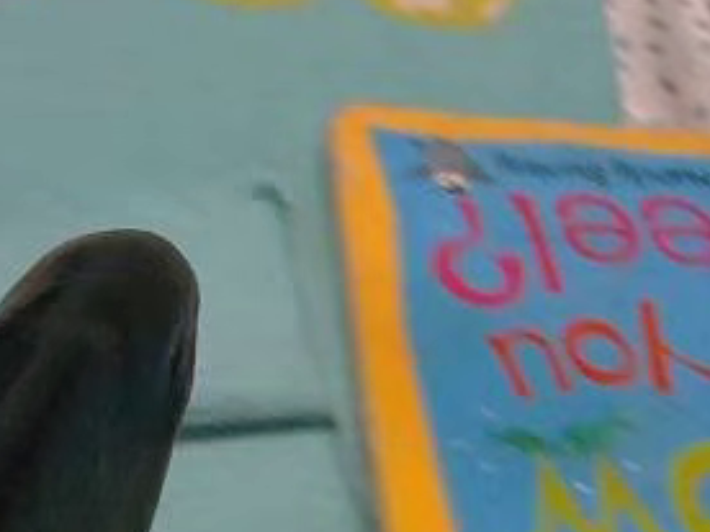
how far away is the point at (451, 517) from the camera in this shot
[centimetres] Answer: 20.5 cm
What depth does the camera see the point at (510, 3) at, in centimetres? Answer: 36.4 cm
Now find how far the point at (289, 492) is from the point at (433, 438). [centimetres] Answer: 3.1 cm
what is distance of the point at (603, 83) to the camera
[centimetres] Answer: 33.8 cm
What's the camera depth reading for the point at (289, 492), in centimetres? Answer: 21.6 cm
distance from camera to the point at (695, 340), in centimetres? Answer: 25.0 cm
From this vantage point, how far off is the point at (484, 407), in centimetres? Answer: 22.6 cm
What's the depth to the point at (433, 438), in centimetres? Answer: 21.8 cm
